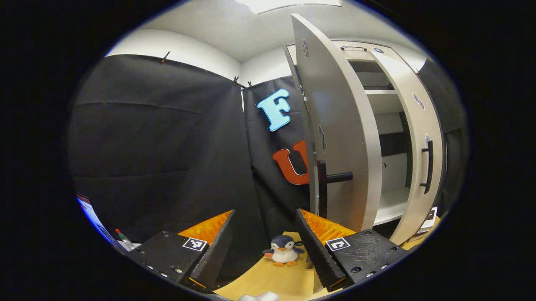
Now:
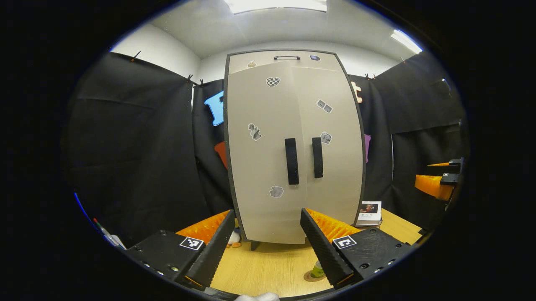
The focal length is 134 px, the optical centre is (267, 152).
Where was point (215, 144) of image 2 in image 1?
[273, 151]
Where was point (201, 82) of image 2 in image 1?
[249, 84]
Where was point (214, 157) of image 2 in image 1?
[272, 166]
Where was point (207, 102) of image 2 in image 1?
[260, 105]
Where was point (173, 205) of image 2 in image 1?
hidden
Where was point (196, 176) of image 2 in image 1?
[252, 187]
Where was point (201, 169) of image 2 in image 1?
[257, 179]
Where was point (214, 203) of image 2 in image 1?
[268, 215]
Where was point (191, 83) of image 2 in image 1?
[239, 86]
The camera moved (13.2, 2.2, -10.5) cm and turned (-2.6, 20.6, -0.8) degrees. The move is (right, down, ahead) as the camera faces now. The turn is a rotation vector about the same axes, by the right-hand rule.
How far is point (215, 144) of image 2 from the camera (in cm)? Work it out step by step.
In image 1: (273, 151)
Lens distortion: small
With the camera's turn undone = (273, 151) rotated by (2.6, -20.6, 0.8) degrees = (223, 144)
Disparity in x = 223 - 215 = 8 px, too small to triangulate
Estimated depth ~ 107.7 cm
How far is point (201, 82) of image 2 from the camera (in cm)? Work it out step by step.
In image 1: (249, 84)
Lens distortion: too large to triangulate
Estimated depth ~ 102.7 cm
